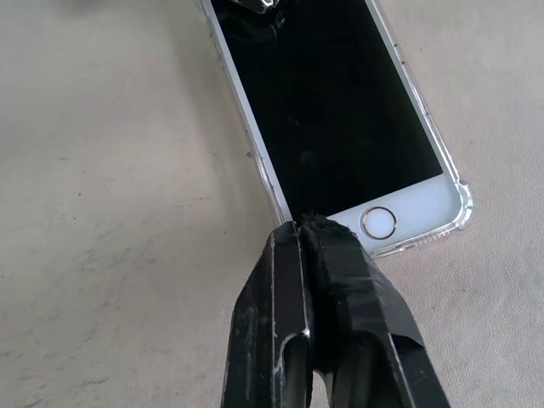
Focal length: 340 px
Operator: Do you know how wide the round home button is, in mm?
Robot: 10 millimeters
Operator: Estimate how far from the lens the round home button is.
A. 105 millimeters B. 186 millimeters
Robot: A
